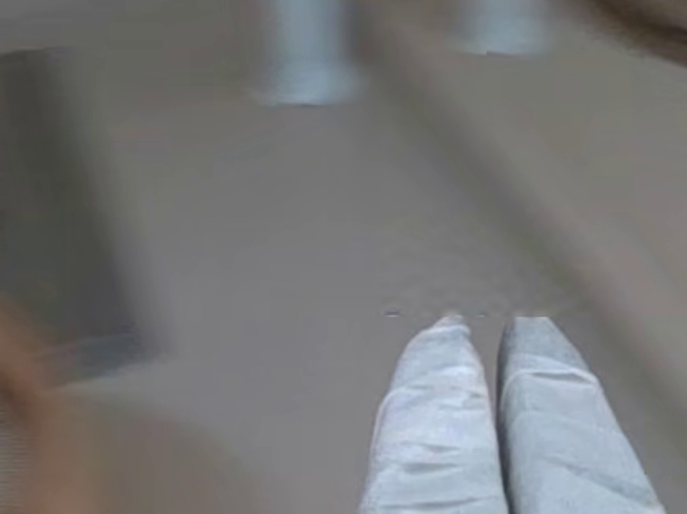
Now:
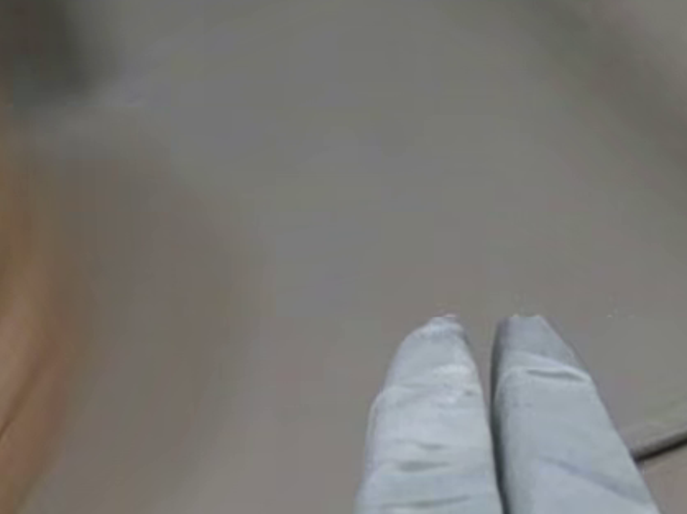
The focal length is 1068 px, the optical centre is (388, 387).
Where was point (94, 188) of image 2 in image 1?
[143, 454]
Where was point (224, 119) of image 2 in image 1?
[258, 382]
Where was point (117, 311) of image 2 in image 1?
out of view
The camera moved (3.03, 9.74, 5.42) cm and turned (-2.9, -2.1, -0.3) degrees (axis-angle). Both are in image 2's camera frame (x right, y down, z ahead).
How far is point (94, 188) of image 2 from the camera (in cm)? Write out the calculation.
In image 1: (143, 454)
Lens distortion: small
With the camera's turn undone = (143, 454) rotated by (2.9, 2.1, 0.3) degrees = (184, 398)
Shift in y = 398 - 188 = 210 px
Pixels from centre = 398 - 387 = 11 px
Depth = (focal length * move down - pixels from centre * move ahead) / shift = (1068 * 9.74 - 11 * 5.42) / 210 = (10402.32 - 59.62) / 210 = 10342.7 / 210 = 49.3 cm
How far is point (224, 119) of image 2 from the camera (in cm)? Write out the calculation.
In image 1: (258, 382)
Lens distortion: small
With the camera's turn undone = (258, 382) rotated by (2.9, 2.1, 0.3) degrees = (298, 327)
Shift in y = 327 - 119 = 208 px
Pixels from centre = 327 - 387 = -60 px
Depth = (focal length * move down - pixels from centre * move ahead) / shift = (1068 * 9.74 - (-60) * 5.42) / 208 = (10402.32 - (-325.2)) / 208 = 10727.52 / 208 = 51.6 cm
